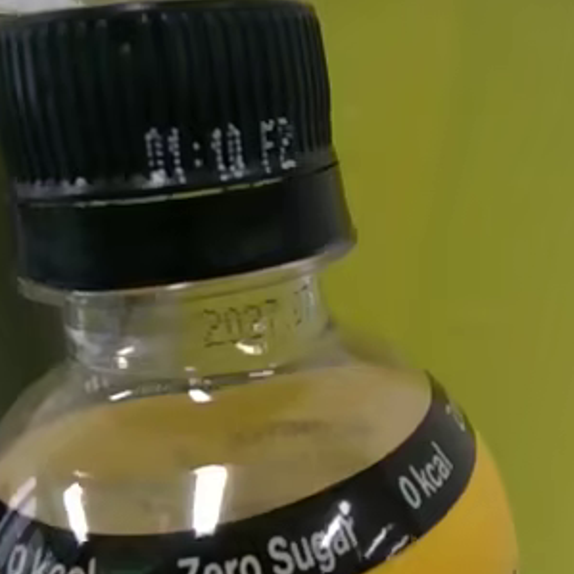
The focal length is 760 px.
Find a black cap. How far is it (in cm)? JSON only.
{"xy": [169, 137], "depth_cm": 5.7}
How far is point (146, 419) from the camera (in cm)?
6.5
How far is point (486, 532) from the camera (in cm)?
7.2
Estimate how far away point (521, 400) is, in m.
0.200
